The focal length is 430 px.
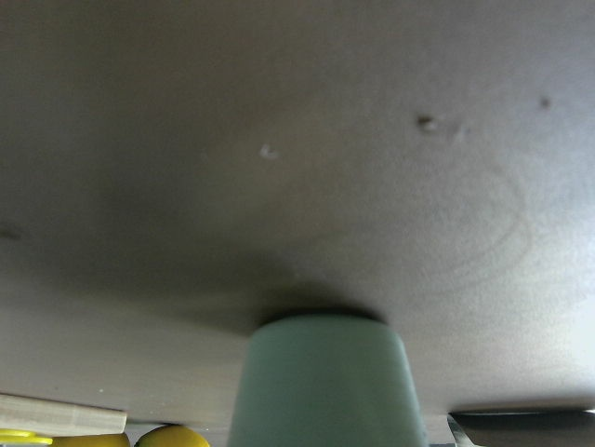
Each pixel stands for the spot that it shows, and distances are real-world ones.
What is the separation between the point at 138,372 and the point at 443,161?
21.3 centimetres

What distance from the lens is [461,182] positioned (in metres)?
0.08

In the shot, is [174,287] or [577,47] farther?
[174,287]

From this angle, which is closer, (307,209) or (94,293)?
(307,209)

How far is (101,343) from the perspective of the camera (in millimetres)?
179

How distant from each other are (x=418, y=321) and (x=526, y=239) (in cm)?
6.3

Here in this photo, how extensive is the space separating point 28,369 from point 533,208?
0.25m

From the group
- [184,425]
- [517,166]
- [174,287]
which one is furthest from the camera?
[184,425]

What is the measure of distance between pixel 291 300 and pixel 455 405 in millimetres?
257

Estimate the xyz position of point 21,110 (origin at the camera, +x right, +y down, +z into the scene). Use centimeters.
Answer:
(-4.2, -1.7, 6.5)

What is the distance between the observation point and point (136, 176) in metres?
0.08

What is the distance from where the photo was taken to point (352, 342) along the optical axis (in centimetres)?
13.4

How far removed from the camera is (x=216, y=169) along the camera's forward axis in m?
0.08

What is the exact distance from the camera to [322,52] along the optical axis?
0.06 m

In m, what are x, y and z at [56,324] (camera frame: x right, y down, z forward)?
(-0.088, 0.037, 0.156)

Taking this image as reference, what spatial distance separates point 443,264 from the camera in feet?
0.36

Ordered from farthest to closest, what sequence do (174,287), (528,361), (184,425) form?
(184,425)
(528,361)
(174,287)

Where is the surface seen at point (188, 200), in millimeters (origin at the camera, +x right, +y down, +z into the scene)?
(-22, -4, 86)

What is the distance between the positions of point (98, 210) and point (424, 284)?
87 millimetres

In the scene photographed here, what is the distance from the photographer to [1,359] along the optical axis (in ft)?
0.68

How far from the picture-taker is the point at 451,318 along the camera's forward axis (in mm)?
150

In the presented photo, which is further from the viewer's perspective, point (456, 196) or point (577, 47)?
point (456, 196)

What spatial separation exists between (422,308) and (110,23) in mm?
121
